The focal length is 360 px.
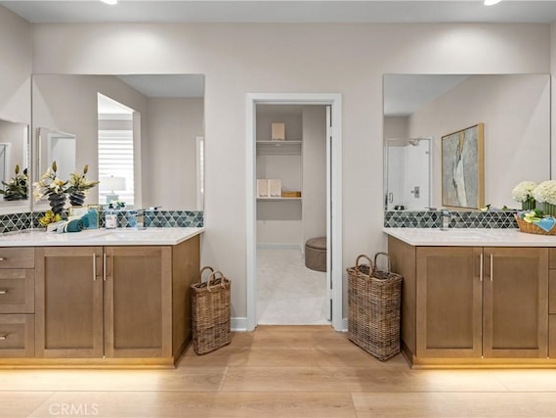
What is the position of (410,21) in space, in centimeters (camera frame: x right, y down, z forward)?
(106, -149, 281)

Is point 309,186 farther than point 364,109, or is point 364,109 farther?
point 309,186

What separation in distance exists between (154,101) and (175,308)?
1688mm

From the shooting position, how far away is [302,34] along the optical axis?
290 centimetres

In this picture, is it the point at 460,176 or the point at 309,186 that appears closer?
the point at 460,176

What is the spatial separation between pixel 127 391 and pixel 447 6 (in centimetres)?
336

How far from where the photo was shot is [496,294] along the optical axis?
221 cm

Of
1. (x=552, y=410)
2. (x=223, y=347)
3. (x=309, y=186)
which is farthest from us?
(x=309, y=186)

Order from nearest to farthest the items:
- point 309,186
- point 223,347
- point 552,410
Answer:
point 552,410
point 223,347
point 309,186

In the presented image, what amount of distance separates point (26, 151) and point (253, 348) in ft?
7.68

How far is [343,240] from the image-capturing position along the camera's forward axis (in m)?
2.94

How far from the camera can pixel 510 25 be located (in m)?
2.80

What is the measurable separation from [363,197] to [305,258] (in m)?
2.54

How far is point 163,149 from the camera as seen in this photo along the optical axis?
301 centimetres

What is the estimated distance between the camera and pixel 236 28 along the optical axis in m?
2.92

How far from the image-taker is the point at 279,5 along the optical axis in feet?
8.64

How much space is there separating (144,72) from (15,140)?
43.0 inches

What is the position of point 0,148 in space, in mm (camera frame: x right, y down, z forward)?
(-2021, -442, 2688)

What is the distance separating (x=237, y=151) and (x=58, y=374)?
196 cm

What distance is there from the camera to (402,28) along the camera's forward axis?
2853mm

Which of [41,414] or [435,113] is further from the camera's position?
[435,113]

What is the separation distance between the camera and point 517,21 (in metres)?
2.76

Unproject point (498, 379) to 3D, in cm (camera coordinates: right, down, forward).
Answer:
(137, 105, 216)
